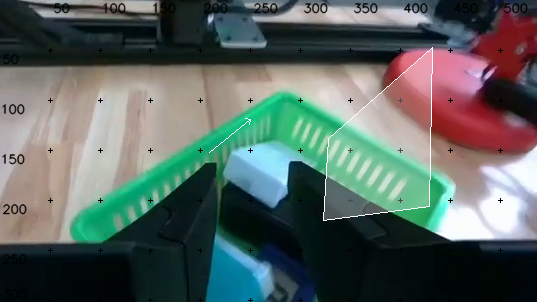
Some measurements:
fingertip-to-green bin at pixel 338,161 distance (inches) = 4
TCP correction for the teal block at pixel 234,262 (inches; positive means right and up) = +0, -2
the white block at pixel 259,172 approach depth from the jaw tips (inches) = 2
